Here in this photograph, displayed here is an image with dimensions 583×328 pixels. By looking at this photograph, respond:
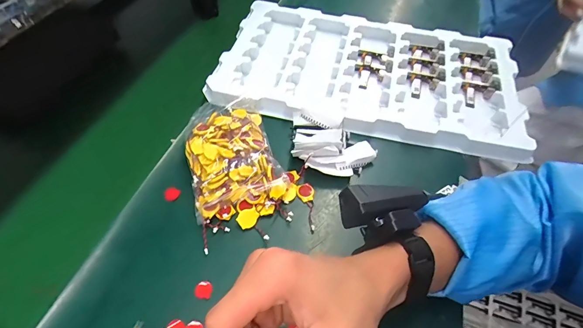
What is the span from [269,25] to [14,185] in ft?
1.51

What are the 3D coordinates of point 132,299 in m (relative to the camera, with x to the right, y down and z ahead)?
(-0.148, 0.126, 0.326)

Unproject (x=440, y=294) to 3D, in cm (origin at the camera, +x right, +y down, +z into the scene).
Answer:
(12.7, 11.1, 29.7)

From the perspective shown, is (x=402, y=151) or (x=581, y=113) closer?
(x=402, y=151)

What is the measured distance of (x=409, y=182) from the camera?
0.46m

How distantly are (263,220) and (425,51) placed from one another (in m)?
0.41

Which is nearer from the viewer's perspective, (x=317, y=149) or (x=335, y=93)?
(x=317, y=149)

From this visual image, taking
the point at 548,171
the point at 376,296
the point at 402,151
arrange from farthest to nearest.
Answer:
the point at 402,151
the point at 548,171
the point at 376,296

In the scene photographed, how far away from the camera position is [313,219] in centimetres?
38.5

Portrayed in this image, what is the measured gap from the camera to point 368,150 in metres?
0.44

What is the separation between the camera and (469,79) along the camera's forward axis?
0.53 metres

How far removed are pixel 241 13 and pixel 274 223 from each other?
432 mm

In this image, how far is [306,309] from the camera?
0.20 metres

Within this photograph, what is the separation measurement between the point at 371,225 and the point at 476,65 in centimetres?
41.9

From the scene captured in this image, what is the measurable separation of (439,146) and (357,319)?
1.015 feet

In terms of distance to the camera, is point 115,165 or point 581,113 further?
point 581,113

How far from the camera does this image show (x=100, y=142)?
467 mm

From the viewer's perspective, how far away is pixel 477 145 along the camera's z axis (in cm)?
43.1

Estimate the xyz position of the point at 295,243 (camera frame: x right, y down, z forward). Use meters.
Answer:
(0.004, 0.084, 0.369)

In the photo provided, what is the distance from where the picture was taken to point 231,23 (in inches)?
24.42

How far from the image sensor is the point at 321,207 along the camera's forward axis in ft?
1.29

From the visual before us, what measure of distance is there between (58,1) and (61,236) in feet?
1.46

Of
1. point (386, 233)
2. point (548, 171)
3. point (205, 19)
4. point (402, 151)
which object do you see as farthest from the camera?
point (205, 19)
